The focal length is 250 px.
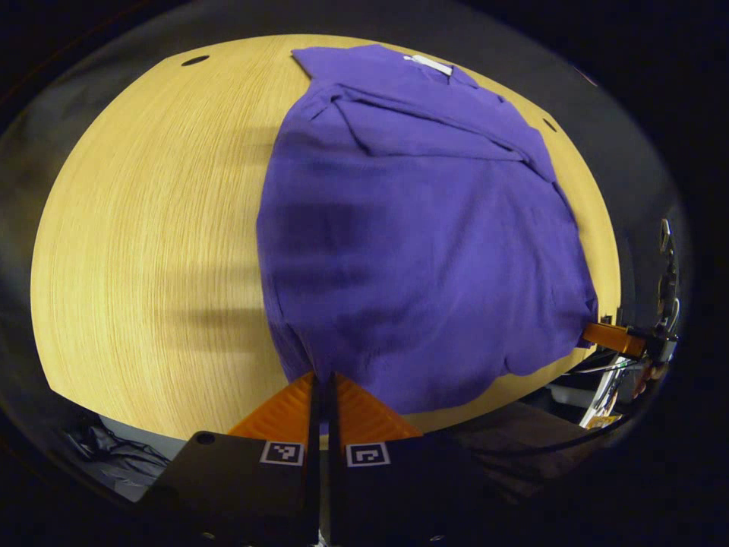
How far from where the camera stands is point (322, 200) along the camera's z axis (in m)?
0.159

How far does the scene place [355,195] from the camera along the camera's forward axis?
16.4 cm

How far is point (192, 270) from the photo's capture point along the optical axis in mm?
141

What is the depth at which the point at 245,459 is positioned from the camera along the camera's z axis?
0.049m

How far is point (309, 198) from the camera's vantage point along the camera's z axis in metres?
0.157

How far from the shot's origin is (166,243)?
136 millimetres

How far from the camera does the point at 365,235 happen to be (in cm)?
16.3

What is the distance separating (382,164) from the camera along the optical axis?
0.168 m

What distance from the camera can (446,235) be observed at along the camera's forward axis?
0.599 feet
